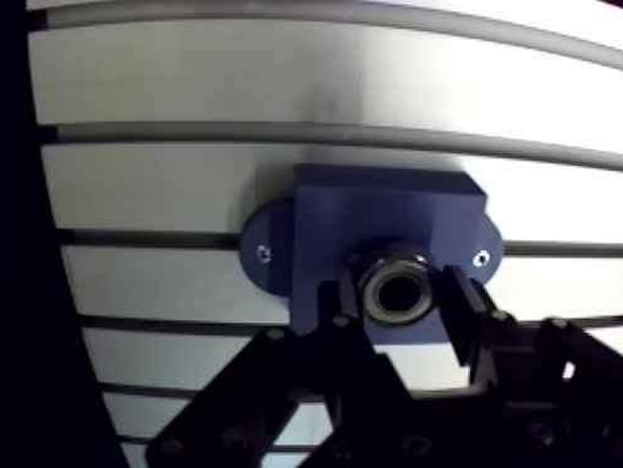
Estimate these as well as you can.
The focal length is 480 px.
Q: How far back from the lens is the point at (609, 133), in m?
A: 0.192 m.
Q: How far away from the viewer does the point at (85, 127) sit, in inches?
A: 7.4 in.
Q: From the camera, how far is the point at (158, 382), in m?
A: 0.249 m.
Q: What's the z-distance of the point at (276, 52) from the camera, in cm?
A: 17.2 cm.
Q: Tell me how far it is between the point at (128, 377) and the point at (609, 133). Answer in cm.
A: 28.2 cm.
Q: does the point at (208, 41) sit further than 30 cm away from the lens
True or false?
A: False.
